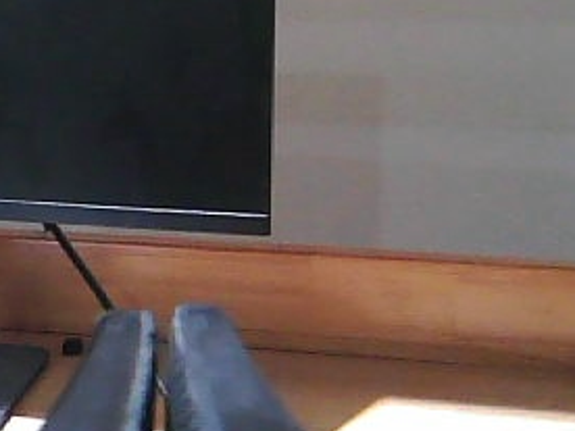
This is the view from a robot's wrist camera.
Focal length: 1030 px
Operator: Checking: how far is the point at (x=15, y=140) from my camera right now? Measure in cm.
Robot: 62.1
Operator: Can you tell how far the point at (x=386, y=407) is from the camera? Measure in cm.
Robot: 73.6
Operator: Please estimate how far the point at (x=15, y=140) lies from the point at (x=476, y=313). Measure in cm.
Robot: 37.4
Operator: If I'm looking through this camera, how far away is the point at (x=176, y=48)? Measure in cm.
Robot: 58.9
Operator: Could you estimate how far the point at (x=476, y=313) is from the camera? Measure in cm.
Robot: 80.3
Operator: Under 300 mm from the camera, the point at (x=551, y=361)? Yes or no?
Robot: no
